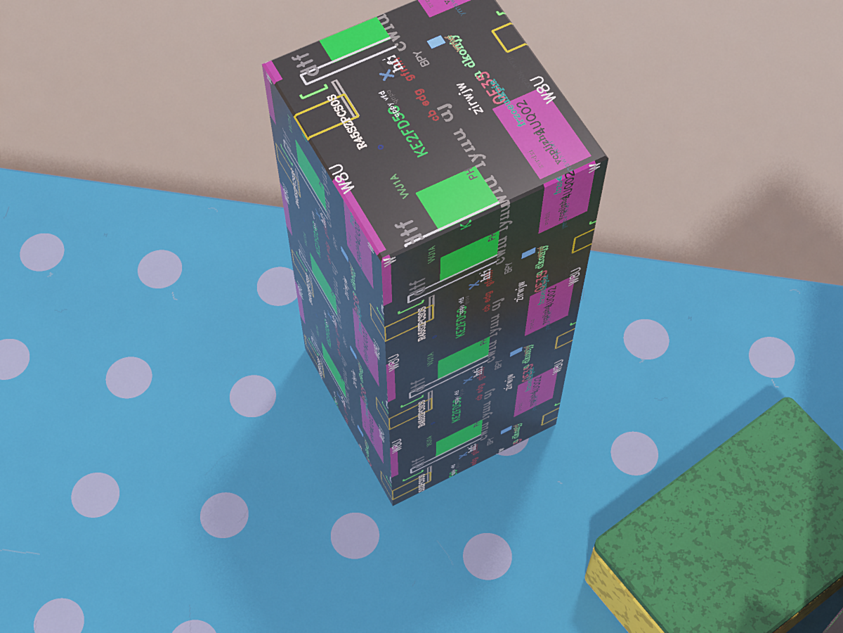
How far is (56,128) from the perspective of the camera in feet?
3.916

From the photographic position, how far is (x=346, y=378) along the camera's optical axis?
52.4cm

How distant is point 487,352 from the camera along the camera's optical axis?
0.478 metres

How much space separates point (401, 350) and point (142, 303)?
0.185m

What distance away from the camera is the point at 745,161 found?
1.081m

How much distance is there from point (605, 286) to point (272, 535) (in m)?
0.168

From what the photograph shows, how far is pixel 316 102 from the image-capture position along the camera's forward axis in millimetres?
417

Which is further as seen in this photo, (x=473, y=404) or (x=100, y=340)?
(x=100, y=340)

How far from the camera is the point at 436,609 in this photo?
53.5 centimetres

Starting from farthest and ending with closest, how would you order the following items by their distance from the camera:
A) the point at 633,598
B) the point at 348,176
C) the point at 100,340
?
the point at 100,340
the point at 633,598
the point at 348,176

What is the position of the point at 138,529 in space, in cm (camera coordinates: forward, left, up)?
(54.9, 10.6, -7.9)

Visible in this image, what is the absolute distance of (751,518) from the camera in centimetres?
50.9

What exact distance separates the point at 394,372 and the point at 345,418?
11.6 centimetres

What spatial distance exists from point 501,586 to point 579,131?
19.7 centimetres

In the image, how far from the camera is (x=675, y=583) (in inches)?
19.61

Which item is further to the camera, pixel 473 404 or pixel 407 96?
pixel 473 404

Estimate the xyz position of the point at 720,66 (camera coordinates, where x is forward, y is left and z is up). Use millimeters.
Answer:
(992, -201, 168)

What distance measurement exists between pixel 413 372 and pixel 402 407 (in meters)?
0.023

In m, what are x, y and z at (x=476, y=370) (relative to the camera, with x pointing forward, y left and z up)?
(0.486, -0.018, -0.018)

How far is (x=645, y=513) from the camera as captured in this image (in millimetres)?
510

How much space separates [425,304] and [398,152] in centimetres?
4.6

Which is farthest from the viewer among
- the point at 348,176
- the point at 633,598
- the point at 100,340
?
the point at 100,340

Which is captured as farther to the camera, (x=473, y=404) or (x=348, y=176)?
(x=473, y=404)
